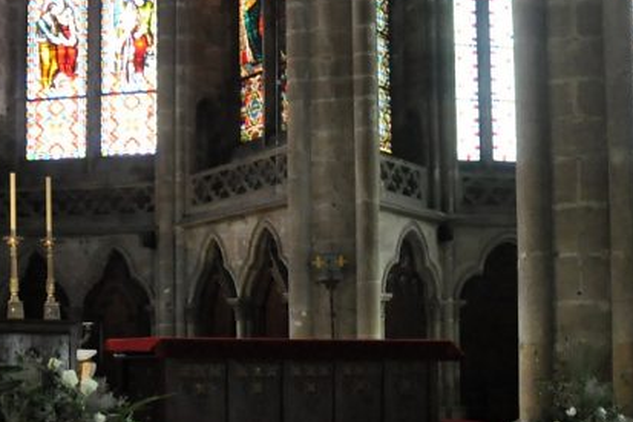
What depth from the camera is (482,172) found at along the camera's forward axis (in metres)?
21.3

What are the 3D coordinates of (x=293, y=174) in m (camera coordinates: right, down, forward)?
(-0.33, -0.52, 17.26)

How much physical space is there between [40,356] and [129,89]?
50.0 feet

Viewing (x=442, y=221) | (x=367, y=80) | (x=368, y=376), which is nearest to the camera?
(x=368, y=376)

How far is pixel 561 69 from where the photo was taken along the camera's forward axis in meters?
12.2

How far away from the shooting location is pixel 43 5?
21.8 meters

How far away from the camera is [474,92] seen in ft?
72.4

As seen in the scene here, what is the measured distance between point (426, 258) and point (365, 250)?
3.73 metres

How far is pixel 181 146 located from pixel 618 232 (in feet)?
32.9

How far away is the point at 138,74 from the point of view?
21441 mm

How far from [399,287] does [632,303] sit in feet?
29.3

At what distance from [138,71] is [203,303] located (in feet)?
14.4

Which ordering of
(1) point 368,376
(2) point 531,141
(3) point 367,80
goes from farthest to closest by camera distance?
(3) point 367,80 → (2) point 531,141 → (1) point 368,376

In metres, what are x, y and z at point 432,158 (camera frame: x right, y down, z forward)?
(2.00, -0.90, 21.04)

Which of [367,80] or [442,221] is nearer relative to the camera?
[367,80]

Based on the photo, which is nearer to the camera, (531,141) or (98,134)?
(531,141)

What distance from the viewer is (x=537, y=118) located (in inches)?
485

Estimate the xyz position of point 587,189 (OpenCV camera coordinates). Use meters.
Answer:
(2.65, -0.21, 12.03)

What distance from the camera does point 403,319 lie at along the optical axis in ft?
67.1

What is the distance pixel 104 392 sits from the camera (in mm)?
6497

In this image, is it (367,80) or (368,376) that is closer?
(368,376)

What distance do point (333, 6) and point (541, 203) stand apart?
6382mm

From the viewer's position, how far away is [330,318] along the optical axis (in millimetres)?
16579
